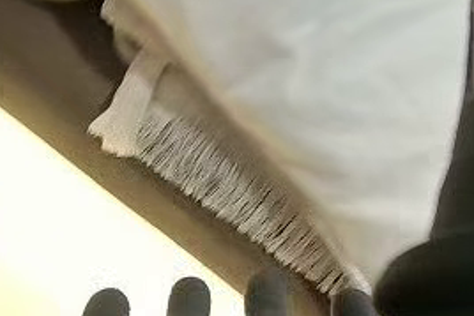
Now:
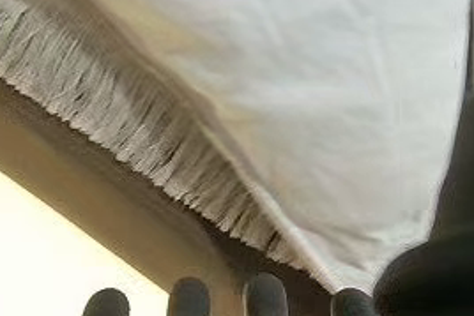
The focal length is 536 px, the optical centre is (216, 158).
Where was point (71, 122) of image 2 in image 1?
[203, 200]
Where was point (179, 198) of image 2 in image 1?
[287, 263]
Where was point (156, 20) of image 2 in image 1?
[279, 146]
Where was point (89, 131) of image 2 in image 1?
[217, 208]
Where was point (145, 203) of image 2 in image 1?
[258, 260]
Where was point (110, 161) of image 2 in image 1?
[233, 231]
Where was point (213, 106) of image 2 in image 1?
[321, 209]
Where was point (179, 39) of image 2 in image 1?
[297, 162]
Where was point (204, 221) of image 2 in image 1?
[306, 277]
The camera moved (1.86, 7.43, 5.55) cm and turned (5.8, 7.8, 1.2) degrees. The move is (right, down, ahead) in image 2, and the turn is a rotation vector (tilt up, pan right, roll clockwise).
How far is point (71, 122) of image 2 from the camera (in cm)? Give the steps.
In image 1: (203, 200)
Lens distortion: small
Corrected for the turn = (203, 200) rotated by (-5.8, -7.8, -1.2) degrees = (130, 257)
Disparity in y = 257 - 122 = 135 px
Pixels from centre = 257 - 158 = 99 px
Depth = (focal length * move down - pixels from centre * move ahead) / disparity = (536 * 7.43 - 99 * 5.55) / 135 = (3982.48 - 549.45) / 135 = 3433.03 / 135 = 25.4 cm
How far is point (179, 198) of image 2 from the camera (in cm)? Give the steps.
In image 1: (287, 263)
Lens distortion: small
Corrected for the turn = (287, 263) rotated by (-5.8, -7.8, -1.2) degrees = (217, 319)
Disparity in y = 319 - 198 = 121 px
Pixels from centre = 319 - 158 = 161 px
Depth = (focal length * move down - pixels from centre * move ahead) / disparity = (536 * 7.43 - 161 * 5.55) / 121 = (3982.48 - 893.55) / 121 = 3088.93 / 121 = 25.5 cm
